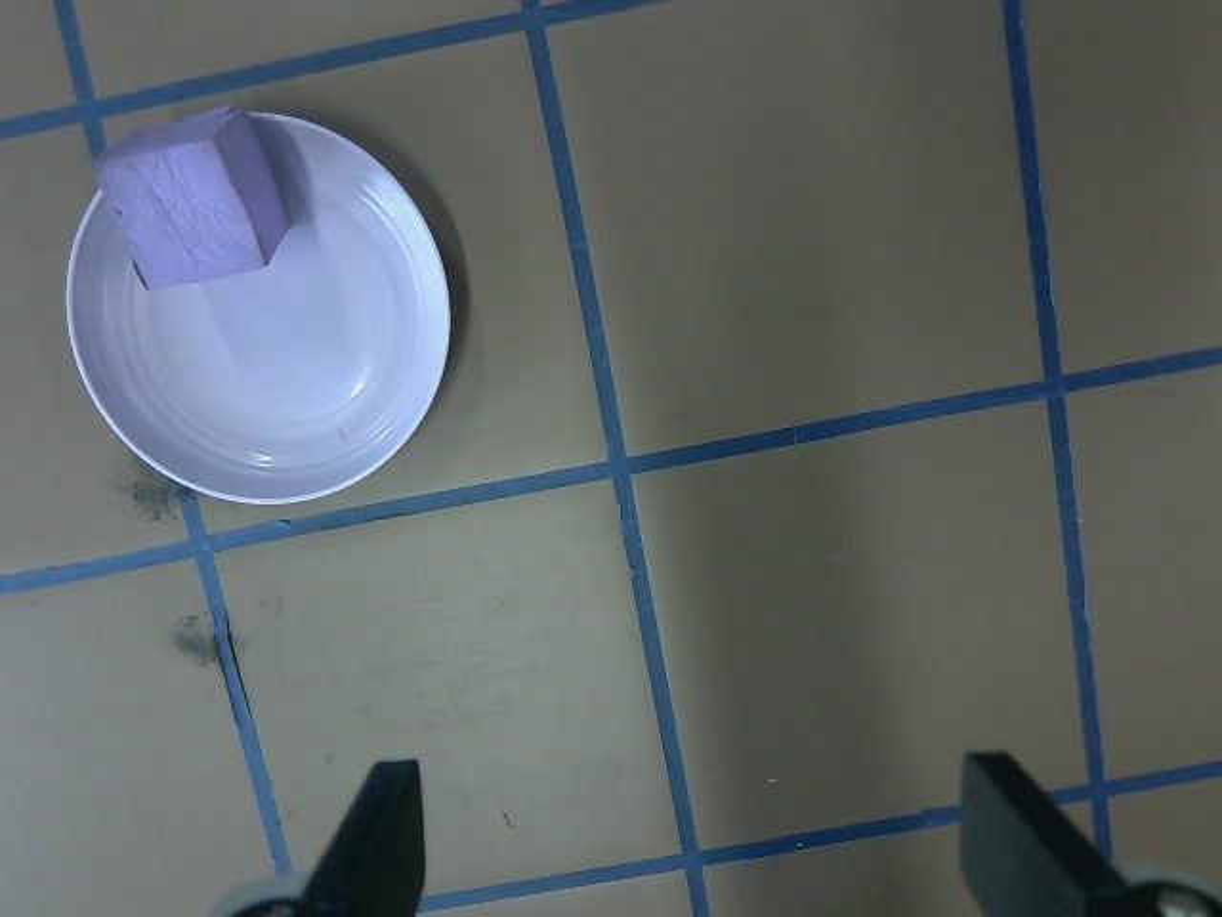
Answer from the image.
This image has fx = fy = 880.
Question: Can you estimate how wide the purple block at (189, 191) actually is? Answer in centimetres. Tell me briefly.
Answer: The purple block at (189, 191) has a width of 7.4 centimetres.

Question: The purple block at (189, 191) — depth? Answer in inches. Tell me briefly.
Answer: The estimated depth of the purple block at (189, 191) from the camera is 15.8 inches.

